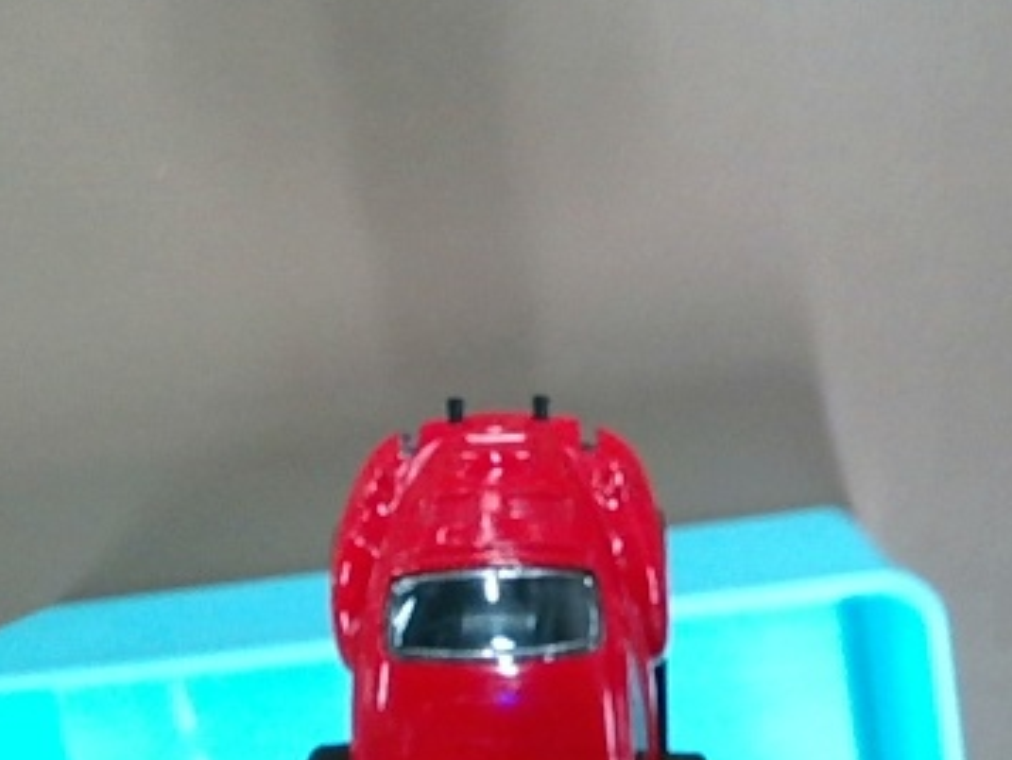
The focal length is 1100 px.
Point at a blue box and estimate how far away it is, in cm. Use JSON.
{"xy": [100, 744], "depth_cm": 37.0}
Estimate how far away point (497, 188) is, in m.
0.351
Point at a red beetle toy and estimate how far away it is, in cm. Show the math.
Location: (503, 602)
Endpoints: (352, 747), (664, 742)
Size in the image = sqrt((664 - 352)^2 + (747 - 742)^2) = 312 px
Real size ≈ 4.0 cm
Depth = focal length * real size / size in the image = 1100 * 4.0 / 312 = 14.1 cm
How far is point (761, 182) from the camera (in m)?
0.340
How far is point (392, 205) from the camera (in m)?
0.357
